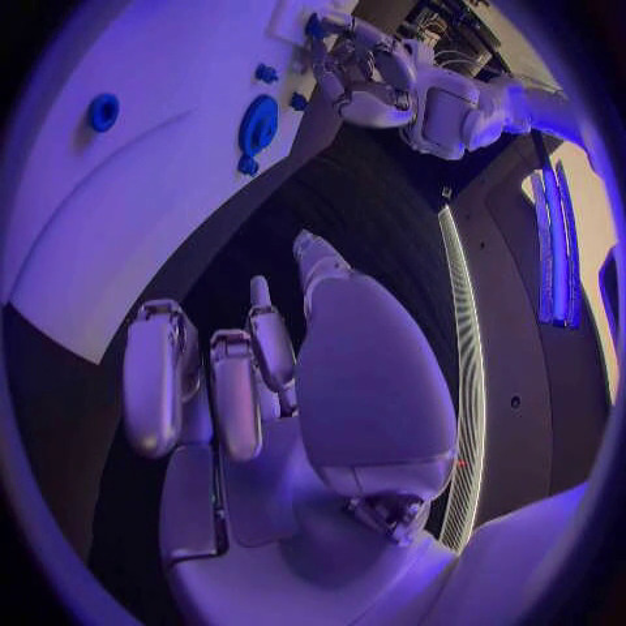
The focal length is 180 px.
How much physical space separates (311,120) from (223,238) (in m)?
0.270

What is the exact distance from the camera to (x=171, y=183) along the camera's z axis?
0.100 metres

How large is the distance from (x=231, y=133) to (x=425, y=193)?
8.277 ft

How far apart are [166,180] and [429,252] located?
1728 millimetres

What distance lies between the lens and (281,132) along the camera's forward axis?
21.3cm

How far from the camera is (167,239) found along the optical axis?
0.430 ft

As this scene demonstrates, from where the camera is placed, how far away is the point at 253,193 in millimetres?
284

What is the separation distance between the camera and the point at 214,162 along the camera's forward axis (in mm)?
135

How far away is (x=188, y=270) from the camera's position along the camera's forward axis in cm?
21.1

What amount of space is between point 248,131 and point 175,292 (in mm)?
187

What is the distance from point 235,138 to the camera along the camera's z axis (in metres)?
0.140

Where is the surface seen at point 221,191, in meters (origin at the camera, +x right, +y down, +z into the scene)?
(-0.105, -0.118, 0.176)

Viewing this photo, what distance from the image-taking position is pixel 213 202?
17.4 cm

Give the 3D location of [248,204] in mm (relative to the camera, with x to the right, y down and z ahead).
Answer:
(-111, -163, 290)

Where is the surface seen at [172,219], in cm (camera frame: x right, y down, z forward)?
(-12.6, -7.0, 12.5)

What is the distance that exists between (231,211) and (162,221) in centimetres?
14.8

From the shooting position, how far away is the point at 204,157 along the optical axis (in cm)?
11.8
